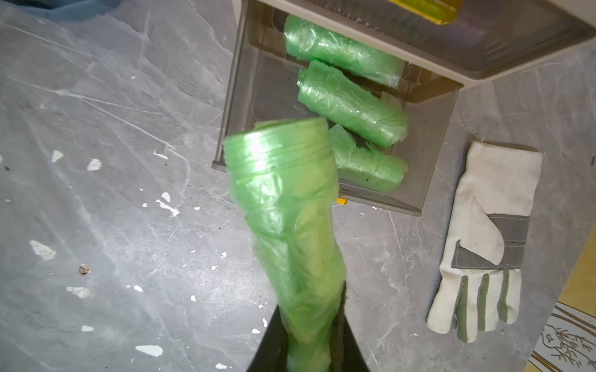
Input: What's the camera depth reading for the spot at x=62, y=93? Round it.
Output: 19 cm.
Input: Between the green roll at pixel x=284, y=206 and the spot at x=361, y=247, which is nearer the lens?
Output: The green roll at pixel x=284, y=206.
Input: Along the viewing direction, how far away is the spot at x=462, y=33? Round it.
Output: 13 cm.
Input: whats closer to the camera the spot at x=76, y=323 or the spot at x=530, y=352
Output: The spot at x=76, y=323.
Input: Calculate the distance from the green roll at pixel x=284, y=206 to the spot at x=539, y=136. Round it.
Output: 43 cm.
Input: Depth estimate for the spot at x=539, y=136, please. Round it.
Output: 31 cm.
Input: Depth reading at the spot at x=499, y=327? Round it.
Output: 33 cm.
